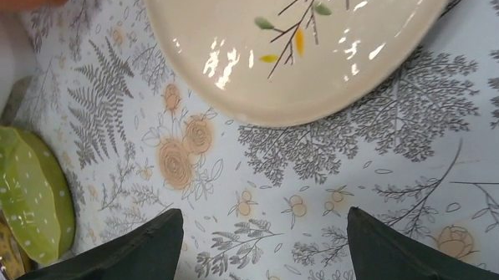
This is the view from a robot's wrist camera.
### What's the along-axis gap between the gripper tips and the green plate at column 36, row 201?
0.176m.

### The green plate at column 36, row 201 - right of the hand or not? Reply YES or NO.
NO.

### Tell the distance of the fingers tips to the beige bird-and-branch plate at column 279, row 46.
0.102m.

